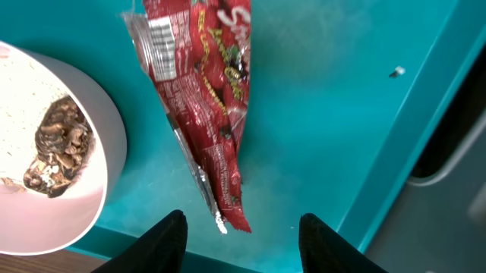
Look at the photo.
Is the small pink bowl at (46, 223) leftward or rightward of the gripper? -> Left
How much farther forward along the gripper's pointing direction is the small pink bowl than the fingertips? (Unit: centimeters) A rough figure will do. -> 4 cm
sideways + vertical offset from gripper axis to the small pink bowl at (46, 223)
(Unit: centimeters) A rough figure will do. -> 12 cm to the left; 4 cm down
